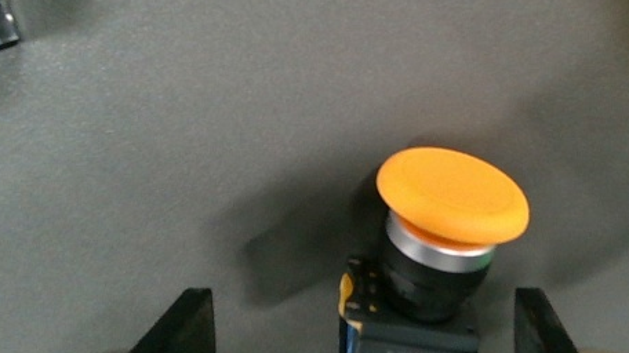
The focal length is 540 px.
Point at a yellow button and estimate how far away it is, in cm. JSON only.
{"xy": [444, 190], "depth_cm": 13.2}
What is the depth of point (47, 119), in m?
0.140
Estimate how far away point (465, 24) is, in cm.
14.2
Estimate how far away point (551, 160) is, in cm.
15.7
